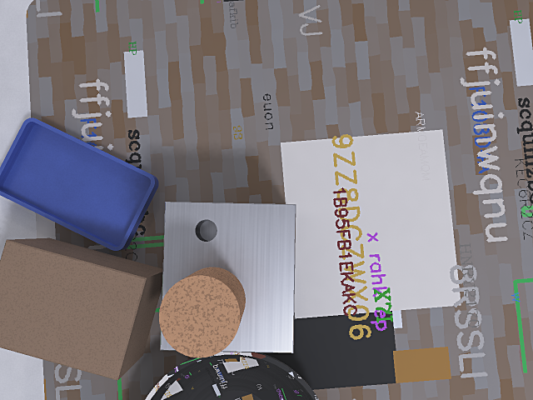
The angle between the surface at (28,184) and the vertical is 90°.
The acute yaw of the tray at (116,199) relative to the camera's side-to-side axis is 26°.
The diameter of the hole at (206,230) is 1.2 cm.
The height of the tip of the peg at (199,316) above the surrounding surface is 4.5 cm.
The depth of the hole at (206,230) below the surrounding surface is 1.6 cm.
